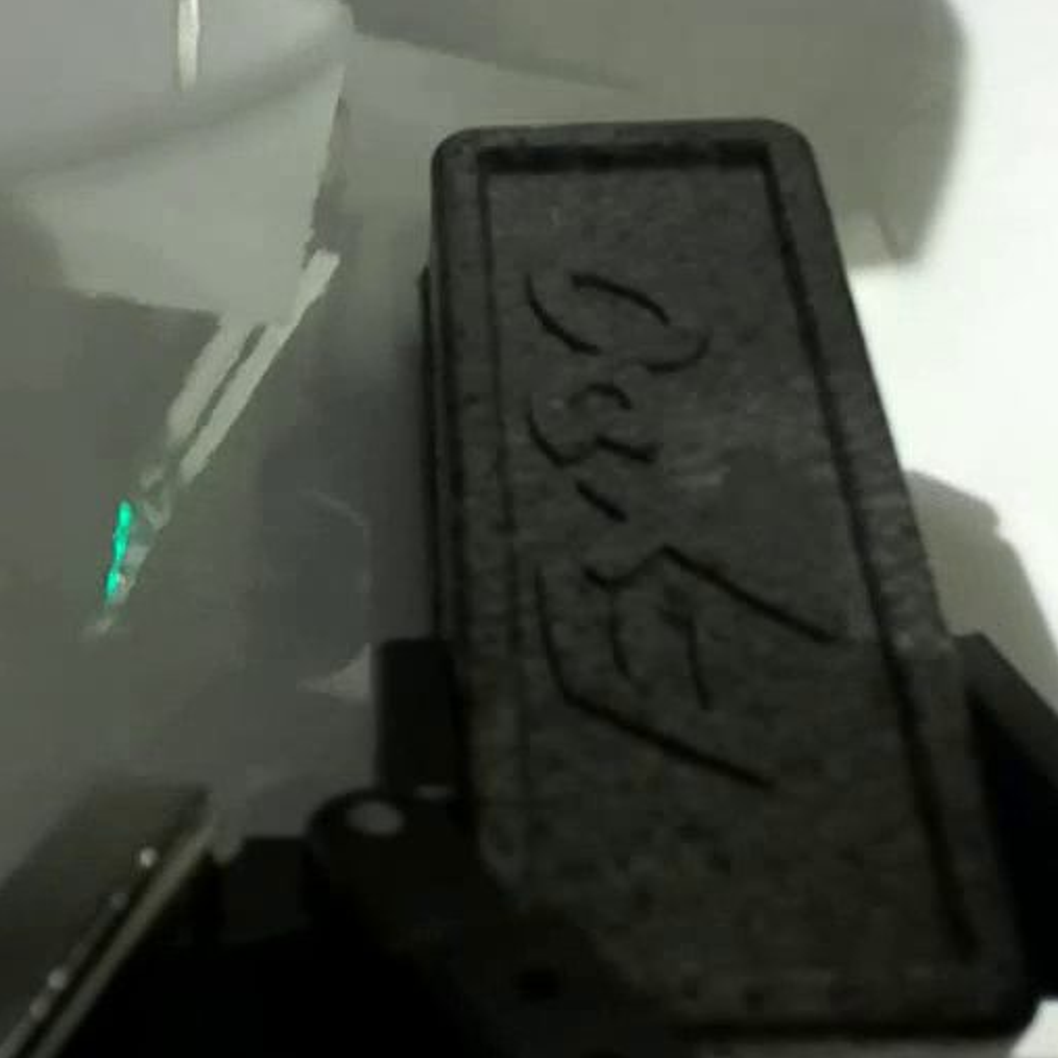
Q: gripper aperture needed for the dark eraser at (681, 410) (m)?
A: A grasp on the dark eraser at (681, 410) requires a jaw opening of about 0.049 metres.
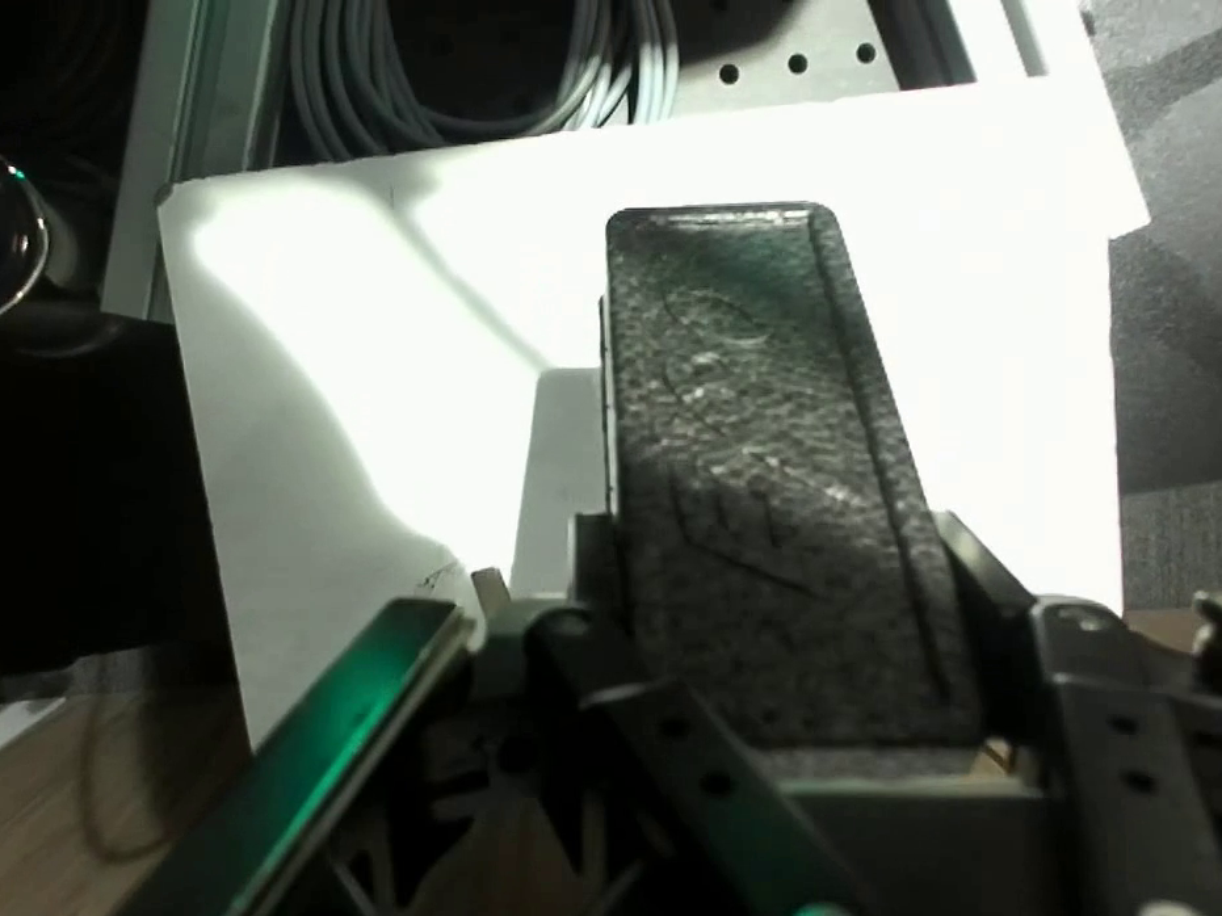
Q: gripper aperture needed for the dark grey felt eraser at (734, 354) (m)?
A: A grasp on the dark grey felt eraser at (734, 354) requires a jaw opening of about 0.049 metres.
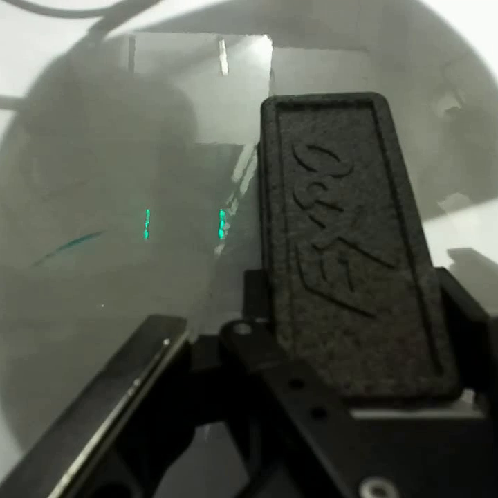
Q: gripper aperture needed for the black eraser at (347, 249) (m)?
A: A grasp on the black eraser at (347, 249) requires a jaw opening of about 0.049 metres.
